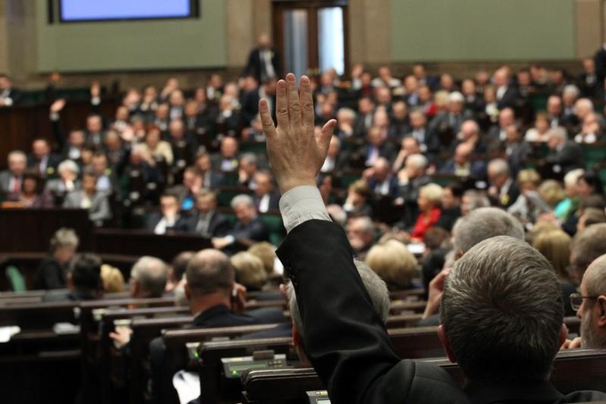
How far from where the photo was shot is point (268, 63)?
19391mm

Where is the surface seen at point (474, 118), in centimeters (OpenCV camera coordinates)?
(247, -120, 1584)

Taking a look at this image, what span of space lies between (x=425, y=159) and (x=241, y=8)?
8.51 metres

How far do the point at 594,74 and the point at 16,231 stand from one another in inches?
371

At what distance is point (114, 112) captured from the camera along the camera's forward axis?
19.4 metres

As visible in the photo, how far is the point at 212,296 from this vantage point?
4.70 meters

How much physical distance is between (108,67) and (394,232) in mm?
11890

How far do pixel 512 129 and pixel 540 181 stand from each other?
7.04 ft

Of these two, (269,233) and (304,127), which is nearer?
(304,127)

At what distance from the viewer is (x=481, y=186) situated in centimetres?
1153

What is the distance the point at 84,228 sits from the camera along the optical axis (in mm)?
12820

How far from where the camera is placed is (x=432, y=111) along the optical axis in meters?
16.8

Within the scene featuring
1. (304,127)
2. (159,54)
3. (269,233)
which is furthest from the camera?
(159,54)

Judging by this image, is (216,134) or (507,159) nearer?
(507,159)

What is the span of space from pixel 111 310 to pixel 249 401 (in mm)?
3442

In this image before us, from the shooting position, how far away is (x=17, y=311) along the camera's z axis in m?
6.88

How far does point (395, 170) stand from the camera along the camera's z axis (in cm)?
1353

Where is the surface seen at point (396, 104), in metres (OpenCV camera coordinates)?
(1.37, -1.43, 16.14)

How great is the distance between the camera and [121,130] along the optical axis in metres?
17.0

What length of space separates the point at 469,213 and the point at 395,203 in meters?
7.55

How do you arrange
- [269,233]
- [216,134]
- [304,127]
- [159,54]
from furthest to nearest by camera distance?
[159,54] → [216,134] → [269,233] → [304,127]

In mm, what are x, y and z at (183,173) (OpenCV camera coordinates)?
(-1650, -391, 15164)

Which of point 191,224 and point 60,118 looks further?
point 60,118
